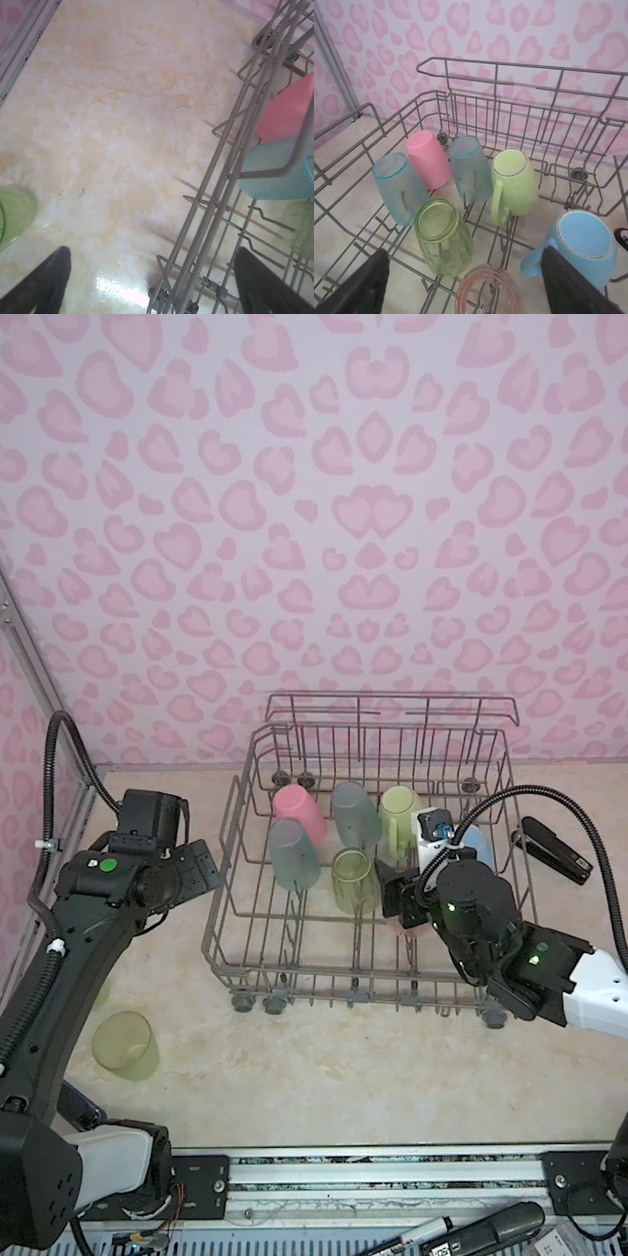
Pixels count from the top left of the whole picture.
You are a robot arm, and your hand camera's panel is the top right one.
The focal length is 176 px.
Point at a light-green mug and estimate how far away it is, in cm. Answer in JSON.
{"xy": [513, 182], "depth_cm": 27.3}
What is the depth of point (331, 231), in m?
0.372
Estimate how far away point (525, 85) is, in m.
0.461
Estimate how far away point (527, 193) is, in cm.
29.1
